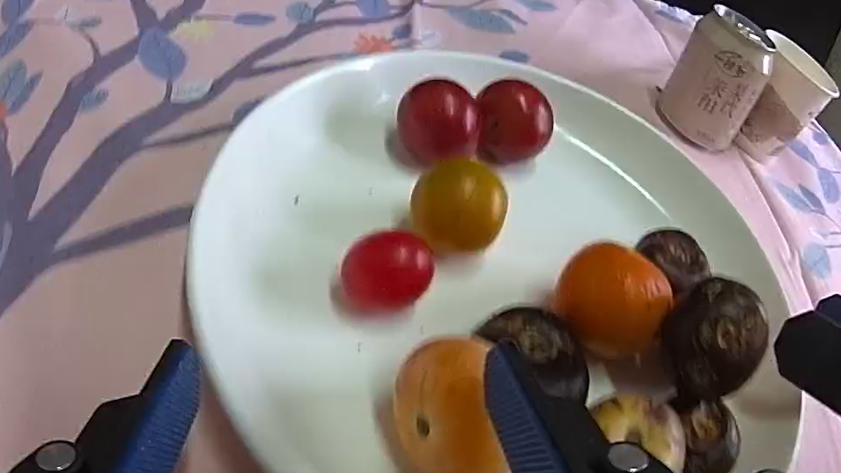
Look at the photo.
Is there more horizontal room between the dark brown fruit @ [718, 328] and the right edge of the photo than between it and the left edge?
no
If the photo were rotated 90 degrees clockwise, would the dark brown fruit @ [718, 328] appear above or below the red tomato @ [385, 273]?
below
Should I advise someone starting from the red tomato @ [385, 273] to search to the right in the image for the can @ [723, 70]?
yes
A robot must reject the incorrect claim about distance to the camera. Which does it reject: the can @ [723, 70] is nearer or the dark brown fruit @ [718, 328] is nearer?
the can is nearer
